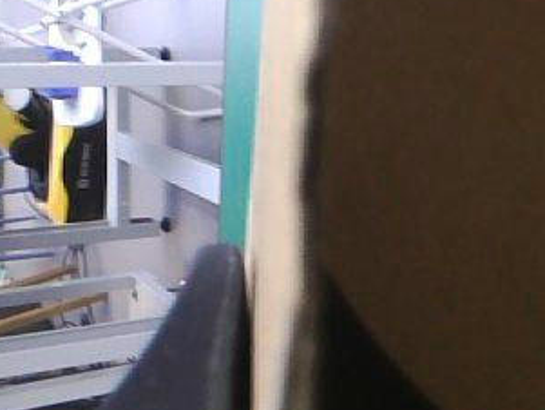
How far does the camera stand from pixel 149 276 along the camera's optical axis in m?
3.242

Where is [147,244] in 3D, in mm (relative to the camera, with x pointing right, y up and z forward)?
(-450, -138, 3267)

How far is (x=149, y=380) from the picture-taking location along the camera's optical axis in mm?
87

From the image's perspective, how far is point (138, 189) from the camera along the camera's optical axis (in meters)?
3.317

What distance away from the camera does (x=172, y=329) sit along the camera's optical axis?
0.314 feet

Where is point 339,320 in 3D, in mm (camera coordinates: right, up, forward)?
(7, -12, 96)

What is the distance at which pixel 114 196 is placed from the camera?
3262 mm

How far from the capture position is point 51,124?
3.554 meters

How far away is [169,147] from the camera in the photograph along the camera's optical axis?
2.869m

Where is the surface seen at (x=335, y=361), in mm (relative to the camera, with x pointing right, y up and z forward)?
(6, -15, 88)

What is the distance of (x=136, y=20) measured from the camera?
3074 mm

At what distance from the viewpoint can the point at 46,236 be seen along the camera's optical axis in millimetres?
3141
